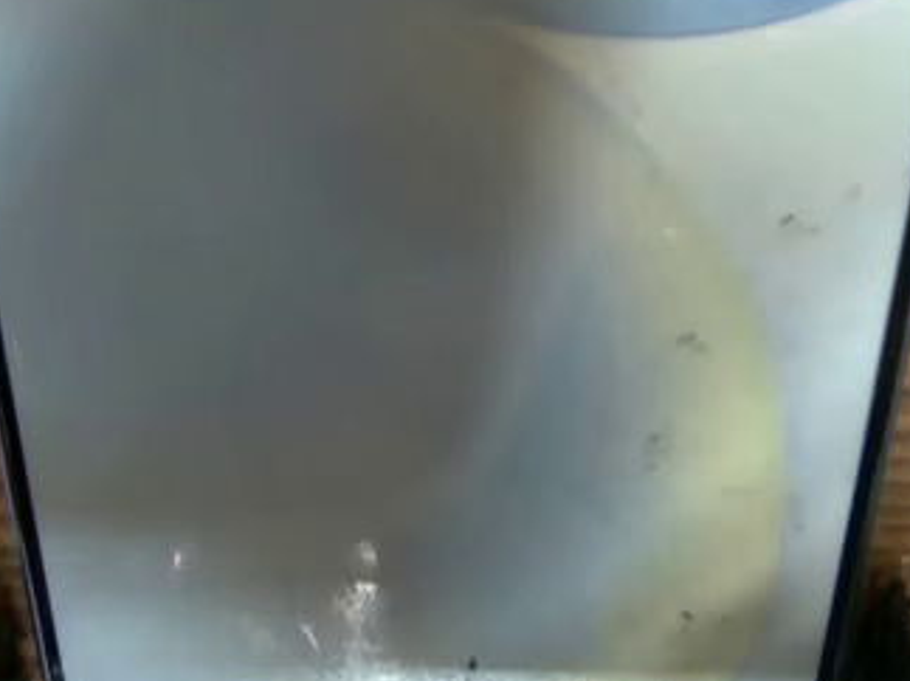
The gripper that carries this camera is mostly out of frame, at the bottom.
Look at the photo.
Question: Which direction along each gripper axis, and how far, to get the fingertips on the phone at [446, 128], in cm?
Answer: right: 0.4 centimeters, up: 5.6 centimeters and forward: 0.3 centimeters

